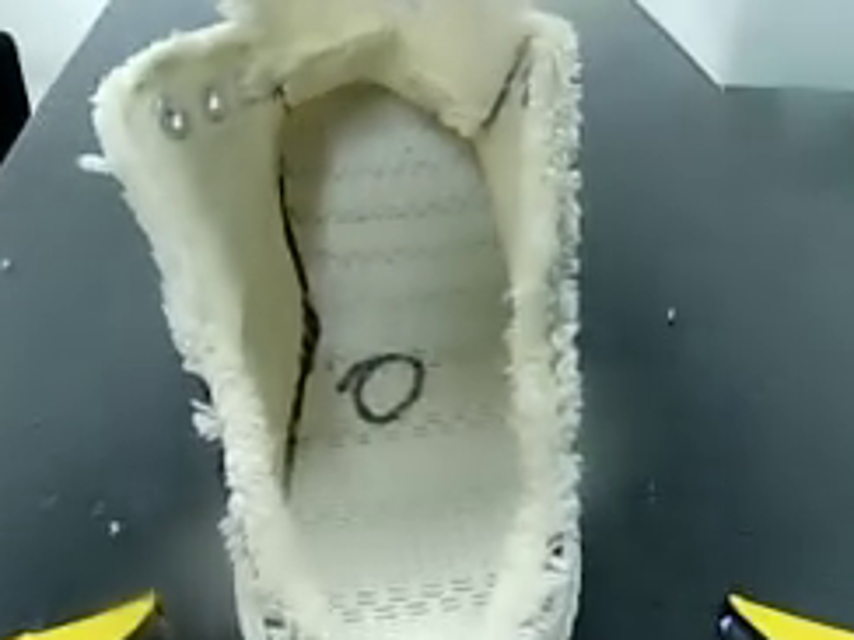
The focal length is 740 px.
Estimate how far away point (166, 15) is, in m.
0.413
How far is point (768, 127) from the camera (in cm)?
31.7
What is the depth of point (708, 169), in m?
0.291
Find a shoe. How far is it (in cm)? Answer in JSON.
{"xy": [379, 330], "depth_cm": 21.4}
